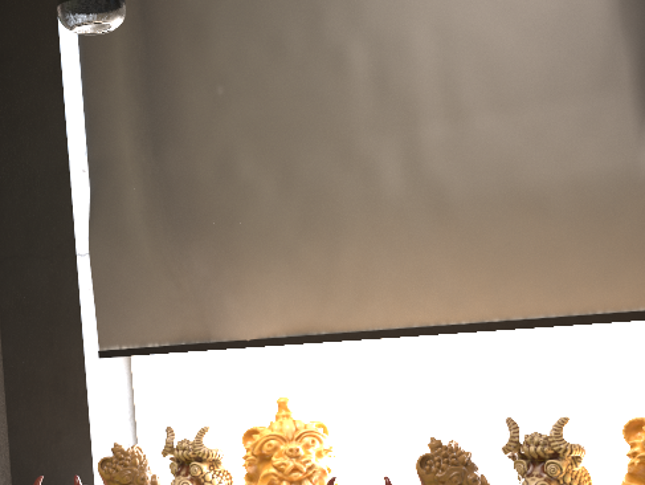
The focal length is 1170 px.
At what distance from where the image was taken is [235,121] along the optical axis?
411cm

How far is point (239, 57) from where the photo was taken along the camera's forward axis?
4.11 meters

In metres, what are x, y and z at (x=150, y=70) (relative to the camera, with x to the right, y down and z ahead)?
(-0.64, -0.64, 4.30)

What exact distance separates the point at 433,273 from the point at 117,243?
1288 mm

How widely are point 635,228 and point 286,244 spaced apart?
1165mm

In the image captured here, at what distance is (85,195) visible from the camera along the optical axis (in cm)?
457

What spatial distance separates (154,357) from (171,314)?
1.34 metres

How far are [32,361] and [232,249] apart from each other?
1.07 metres

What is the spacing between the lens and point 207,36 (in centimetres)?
417

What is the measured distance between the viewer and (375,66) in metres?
3.86

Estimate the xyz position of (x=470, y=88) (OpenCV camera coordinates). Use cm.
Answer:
(46, -48, 370)

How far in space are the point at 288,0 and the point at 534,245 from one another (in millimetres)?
1210

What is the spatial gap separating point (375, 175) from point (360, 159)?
0.25 feet

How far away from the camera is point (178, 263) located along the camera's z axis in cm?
426

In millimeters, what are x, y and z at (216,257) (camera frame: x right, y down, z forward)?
(-375, 53, 4128)

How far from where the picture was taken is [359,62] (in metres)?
3.89

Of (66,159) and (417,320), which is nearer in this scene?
(417,320)

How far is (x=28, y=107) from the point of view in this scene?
15.1 ft

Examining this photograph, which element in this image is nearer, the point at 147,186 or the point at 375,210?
the point at 375,210

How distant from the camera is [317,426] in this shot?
3.35 m

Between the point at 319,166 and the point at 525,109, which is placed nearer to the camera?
the point at 525,109

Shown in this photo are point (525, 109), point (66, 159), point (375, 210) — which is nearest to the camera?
point (525, 109)

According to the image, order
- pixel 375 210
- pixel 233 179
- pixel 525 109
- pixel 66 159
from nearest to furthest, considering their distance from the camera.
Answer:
pixel 525 109
pixel 375 210
pixel 233 179
pixel 66 159
